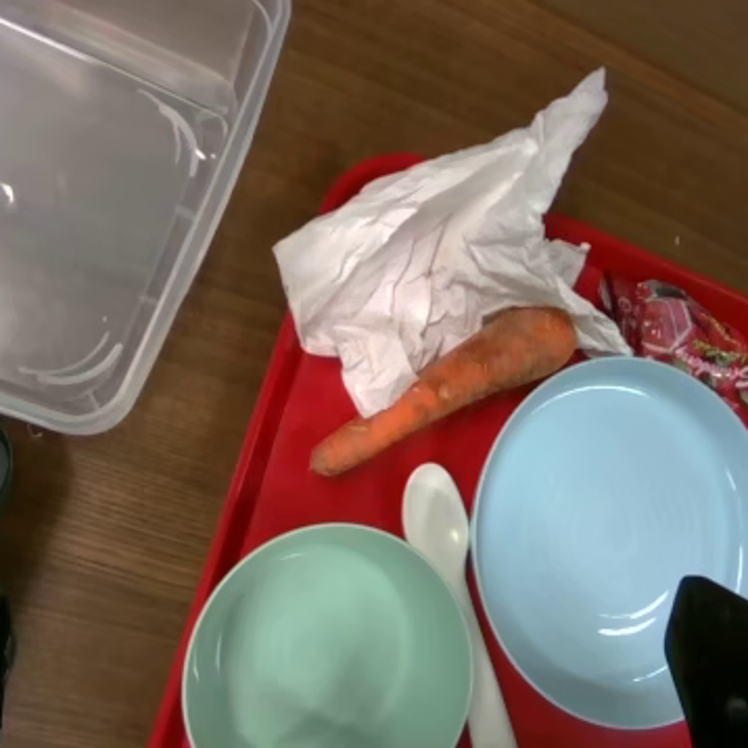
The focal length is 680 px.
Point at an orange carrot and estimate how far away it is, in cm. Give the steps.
Location: (519, 349)
Edge pixels: (327, 437), (571, 322)
Size in the image = √((571 - 327)² + (437 - 322)²) = 270 px
Physical size ≈ 13.1 cm
Depth = focal length × physical size / size in the image = 680 × 13.1 / 270 = 33.0 cm
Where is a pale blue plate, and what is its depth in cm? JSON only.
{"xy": [625, 504], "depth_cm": 36.5}
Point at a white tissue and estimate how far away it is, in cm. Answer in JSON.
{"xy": [431, 255], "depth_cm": 33.0}
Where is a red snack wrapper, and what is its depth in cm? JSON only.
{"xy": [675, 333], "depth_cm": 38.2}
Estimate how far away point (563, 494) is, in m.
0.35
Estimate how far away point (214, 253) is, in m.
0.33
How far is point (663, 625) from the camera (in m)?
0.36
